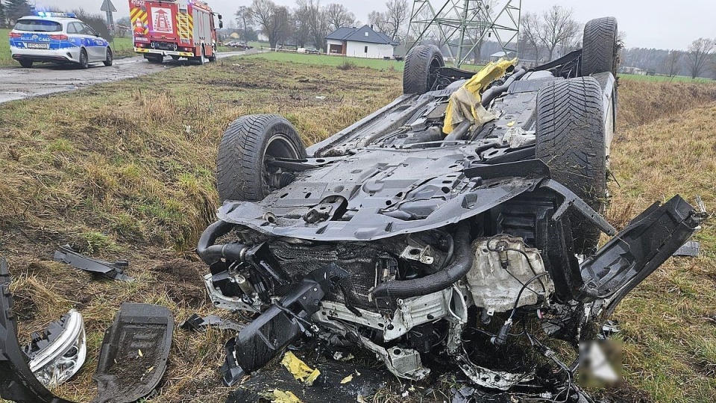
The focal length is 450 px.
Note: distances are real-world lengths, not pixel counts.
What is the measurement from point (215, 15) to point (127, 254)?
17365mm

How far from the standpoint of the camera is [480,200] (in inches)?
80.4

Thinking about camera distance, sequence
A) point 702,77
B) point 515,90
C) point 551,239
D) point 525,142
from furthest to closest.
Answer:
point 702,77 > point 515,90 > point 525,142 > point 551,239

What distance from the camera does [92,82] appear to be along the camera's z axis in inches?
344

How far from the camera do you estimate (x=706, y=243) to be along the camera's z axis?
4.16m

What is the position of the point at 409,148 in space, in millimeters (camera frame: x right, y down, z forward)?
(414, -426, 3637)

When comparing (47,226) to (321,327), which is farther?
(47,226)

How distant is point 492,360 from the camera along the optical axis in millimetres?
2502

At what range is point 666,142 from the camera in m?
8.70

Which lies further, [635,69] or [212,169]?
[635,69]

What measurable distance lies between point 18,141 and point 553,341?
200 inches

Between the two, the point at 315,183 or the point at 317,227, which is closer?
the point at 317,227

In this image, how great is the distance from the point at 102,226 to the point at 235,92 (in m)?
6.18

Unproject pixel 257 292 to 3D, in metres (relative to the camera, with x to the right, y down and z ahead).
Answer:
(-0.54, 0.49, 2.39)

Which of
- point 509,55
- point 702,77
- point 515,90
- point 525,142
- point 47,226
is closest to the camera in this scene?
point 525,142

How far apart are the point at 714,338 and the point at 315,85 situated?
11330mm

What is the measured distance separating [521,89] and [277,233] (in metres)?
3.65

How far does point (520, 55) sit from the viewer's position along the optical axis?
182 ft

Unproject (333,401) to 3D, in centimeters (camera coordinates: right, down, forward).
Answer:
(-12, 99, 221)

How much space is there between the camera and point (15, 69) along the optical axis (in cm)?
998

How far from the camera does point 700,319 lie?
310 centimetres

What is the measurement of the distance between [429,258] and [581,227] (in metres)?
1.01

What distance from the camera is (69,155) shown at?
4520 millimetres
